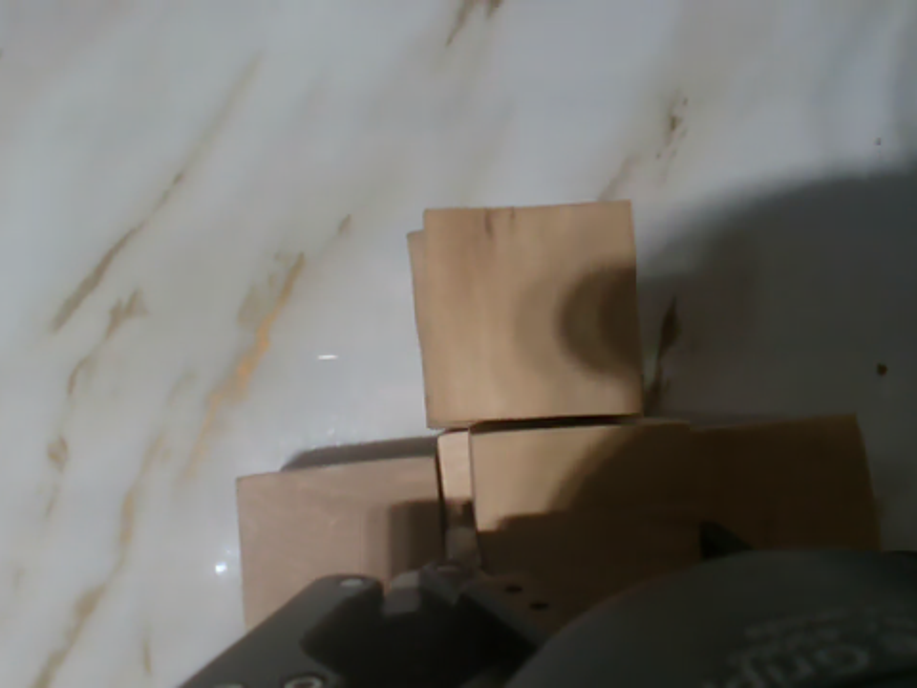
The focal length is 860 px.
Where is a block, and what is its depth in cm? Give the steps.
Location: (526, 308)
Edges: (519, 209), (535, 417)
Span in the image = √((535 − 519)² + (417 − 209)²) = 209 px
Actual span ≈ 4.8 cm
Depth = focal length × actual span / span in the image = 860 × 4.8 / 209 = 19.8 cm
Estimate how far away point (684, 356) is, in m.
0.306
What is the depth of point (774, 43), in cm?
31.6
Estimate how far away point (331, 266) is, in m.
0.311
